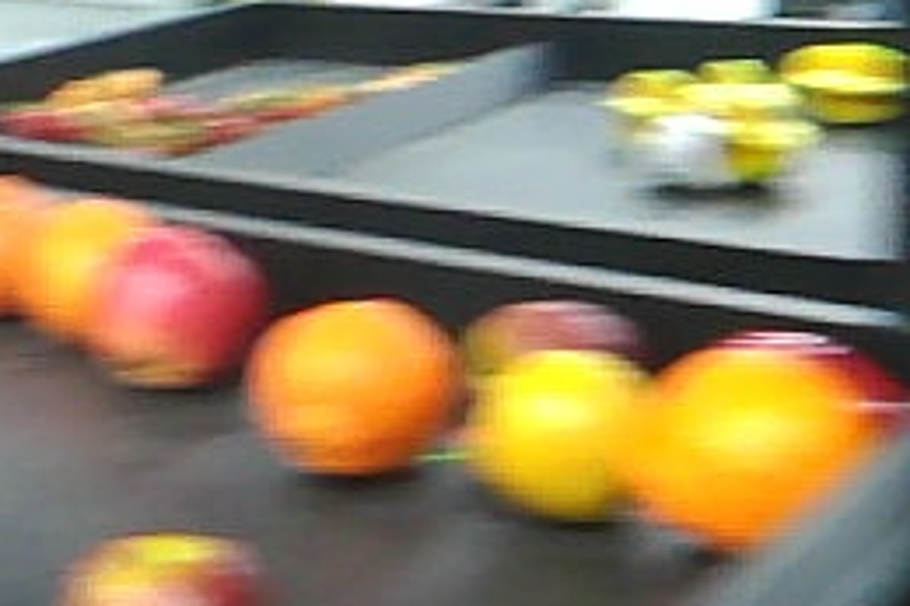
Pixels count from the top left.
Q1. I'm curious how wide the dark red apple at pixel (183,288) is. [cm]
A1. The dark red apple at pixel (183,288) has a width of 9.7 centimetres.

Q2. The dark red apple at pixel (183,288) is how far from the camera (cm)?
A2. The dark red apple at pixel (183,288) is at a depth of 99.9 centimetres.

